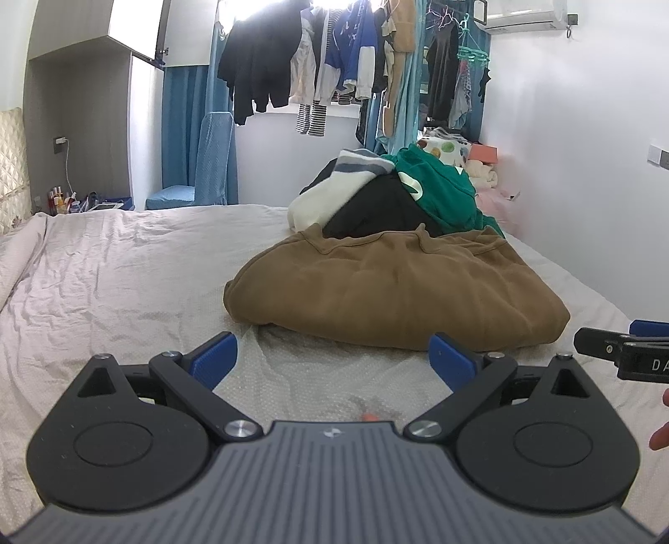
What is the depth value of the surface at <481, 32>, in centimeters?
174
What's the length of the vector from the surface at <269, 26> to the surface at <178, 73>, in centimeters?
102
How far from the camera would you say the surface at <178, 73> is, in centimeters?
175
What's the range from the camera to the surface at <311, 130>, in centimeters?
189
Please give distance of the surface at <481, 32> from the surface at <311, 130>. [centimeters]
161
